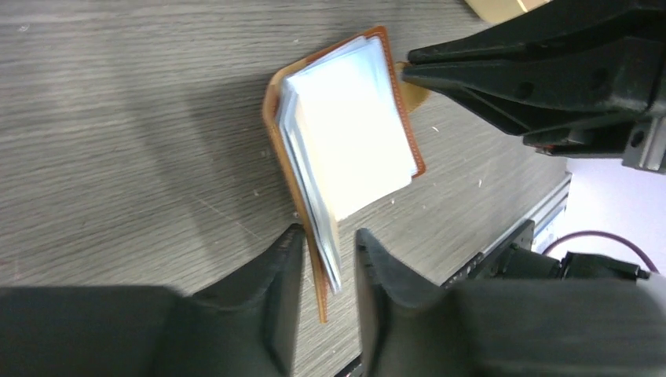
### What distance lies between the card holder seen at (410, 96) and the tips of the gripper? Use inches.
5.2 in

